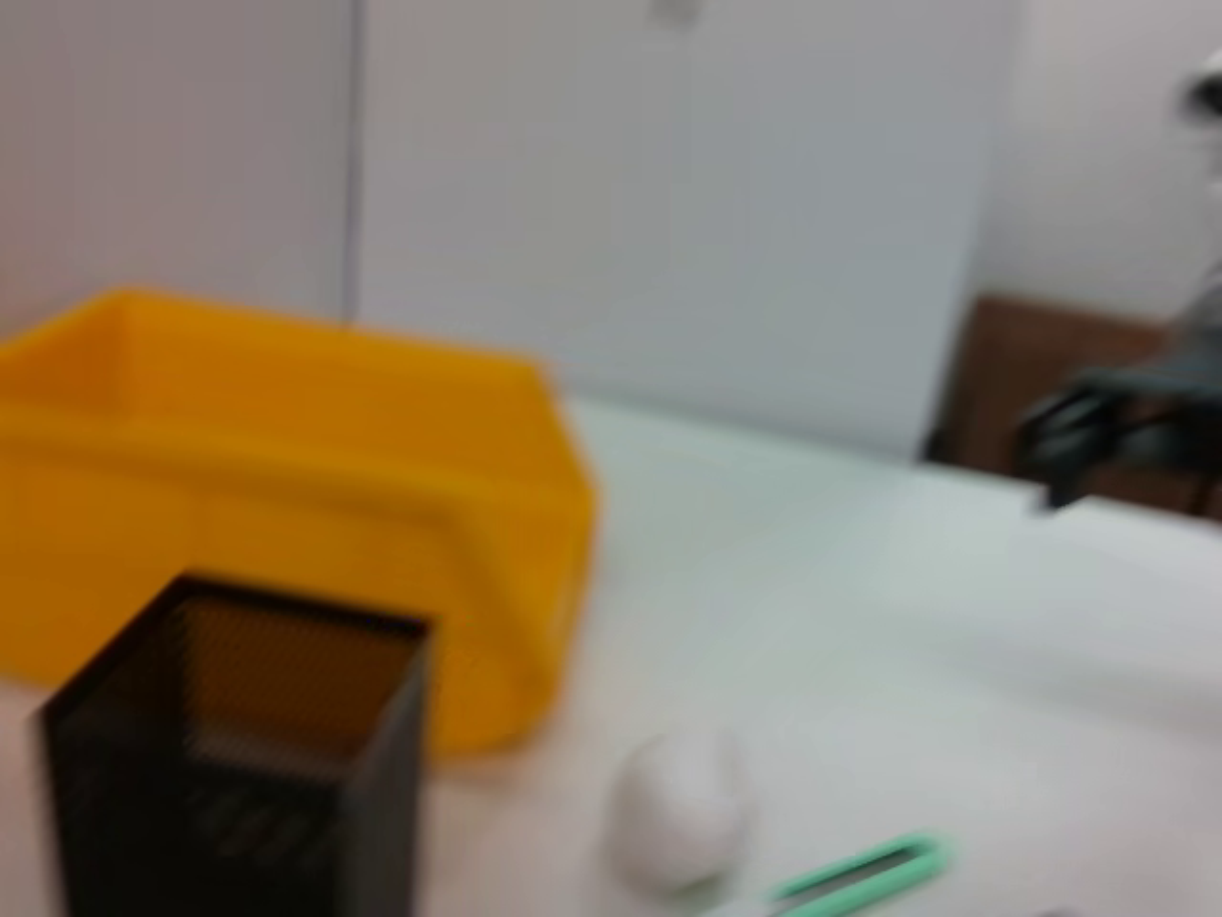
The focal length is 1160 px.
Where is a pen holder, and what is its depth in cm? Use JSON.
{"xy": [237, 765], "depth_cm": 25.2}
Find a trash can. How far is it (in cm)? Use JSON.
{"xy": [289, 495], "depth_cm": 37.1}
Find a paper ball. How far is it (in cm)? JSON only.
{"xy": [680, 812], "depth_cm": 38.5}
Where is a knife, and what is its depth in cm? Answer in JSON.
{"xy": [862, 875], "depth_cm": 39.9}
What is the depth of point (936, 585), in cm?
61.7
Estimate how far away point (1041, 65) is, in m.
2.481
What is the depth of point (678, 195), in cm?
74.4
